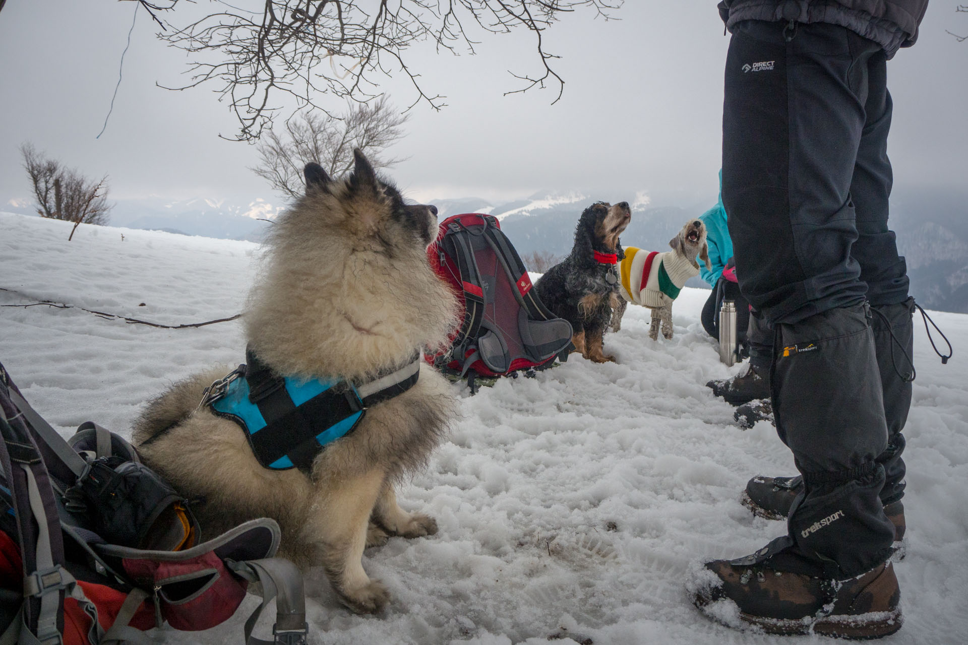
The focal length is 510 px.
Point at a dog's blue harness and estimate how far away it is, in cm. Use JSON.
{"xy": [298, 408], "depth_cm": 69.9}
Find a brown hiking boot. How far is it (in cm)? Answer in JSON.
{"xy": [798, 599], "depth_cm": 66.8}
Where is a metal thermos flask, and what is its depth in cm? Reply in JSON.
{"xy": [727, 332], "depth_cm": 188.6}
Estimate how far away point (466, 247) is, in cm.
157.2
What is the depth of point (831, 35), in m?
0.632
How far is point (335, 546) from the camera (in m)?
0.723
